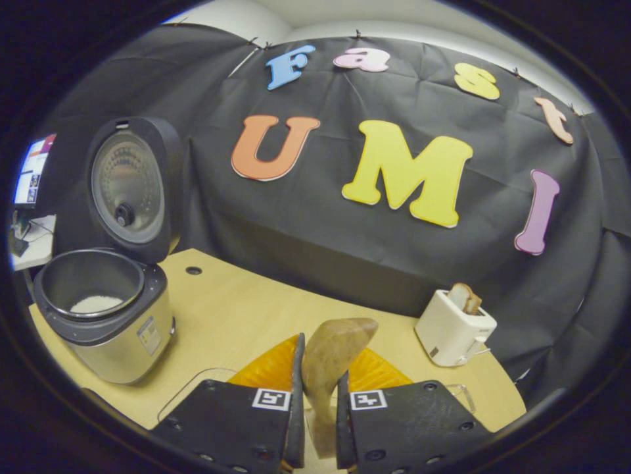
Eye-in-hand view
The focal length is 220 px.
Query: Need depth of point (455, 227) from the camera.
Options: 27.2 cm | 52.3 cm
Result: 52.3 cm
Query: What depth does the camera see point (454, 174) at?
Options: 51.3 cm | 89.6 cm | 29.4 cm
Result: 51.3 cm
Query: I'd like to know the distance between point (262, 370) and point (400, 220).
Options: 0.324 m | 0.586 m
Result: 0.586 m
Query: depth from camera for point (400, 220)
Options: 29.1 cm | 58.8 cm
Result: 58.8 cm
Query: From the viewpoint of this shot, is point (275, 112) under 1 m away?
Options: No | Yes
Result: Yes
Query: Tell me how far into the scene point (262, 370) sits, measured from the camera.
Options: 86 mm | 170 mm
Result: 86 mm
